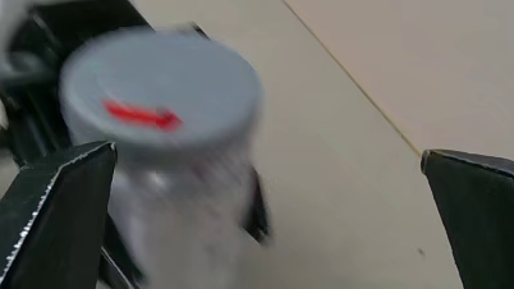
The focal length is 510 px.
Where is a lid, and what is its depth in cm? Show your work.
Pixel: (165, 93)
Opposite edges: (60, 93), (261, 93)
Size in the image = 261 - 60 = 201 px
Real size: about 4.9 cm
Depth = focal length * real size / size in the image = 510 * 4.9 / 201 = 12.4 cm
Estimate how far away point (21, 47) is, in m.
0.169
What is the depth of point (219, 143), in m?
0.115
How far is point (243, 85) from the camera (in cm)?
12.8
